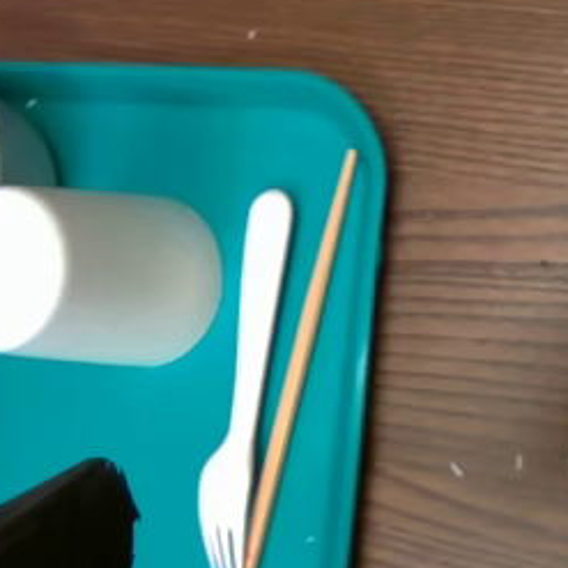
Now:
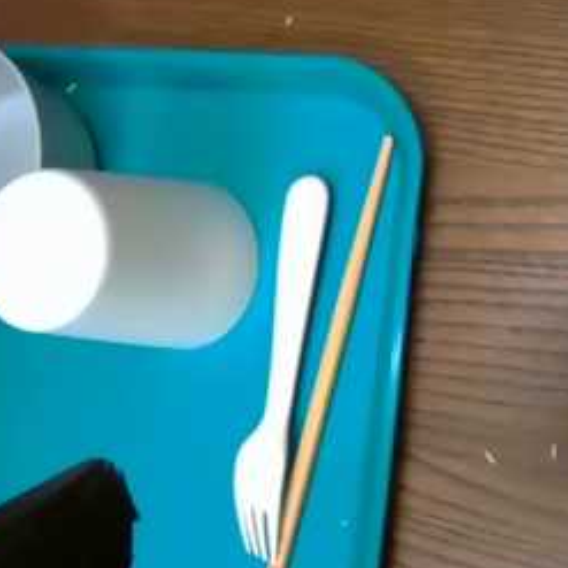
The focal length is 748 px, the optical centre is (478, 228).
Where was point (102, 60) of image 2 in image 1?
[63, 75]
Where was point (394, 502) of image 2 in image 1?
[361, 516]
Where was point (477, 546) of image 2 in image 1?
[444, 559]
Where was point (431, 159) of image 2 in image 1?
[394, 173]
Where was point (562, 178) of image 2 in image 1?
[524, 190]
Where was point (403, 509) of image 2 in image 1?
[370, 523]
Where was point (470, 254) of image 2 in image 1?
[434, 266]
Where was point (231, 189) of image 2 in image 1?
[194, 205]
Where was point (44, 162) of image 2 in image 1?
[2, 179]
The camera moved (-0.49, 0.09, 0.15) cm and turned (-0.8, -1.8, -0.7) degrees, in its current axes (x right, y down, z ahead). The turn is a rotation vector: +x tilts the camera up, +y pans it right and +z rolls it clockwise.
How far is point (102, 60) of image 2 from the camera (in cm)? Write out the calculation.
Match in image 1: (63, 75)
Lens distortion: small
Without the rotation = (63, 75) rotated by (0.8, 1.8, 0.7) degrees = (94, 62)
Disparity in x = 94 - 102 = -8 px, too small to triangulate
Depth ≈ 34.3 cm
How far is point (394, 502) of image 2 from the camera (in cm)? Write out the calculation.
Match in image 1: (361, 516)
Lens distortion: small
Without the rotation = (361, 516) rotated by (0.8, 1.8, 0.7) degrees = (382, 502)
Disparity in x = 382 - 394 = -12 px
Pixels from centre = 382 - 478 = -96 px
Depth = (focal length * move right - pixels from centre * move ahead) / disparity = (748 * (-0.49) - (-96) * 0.15) / (-12) = (-366.52 - (-14.4)) / (-12) = -352.12 / (-12) = 29.3 cm
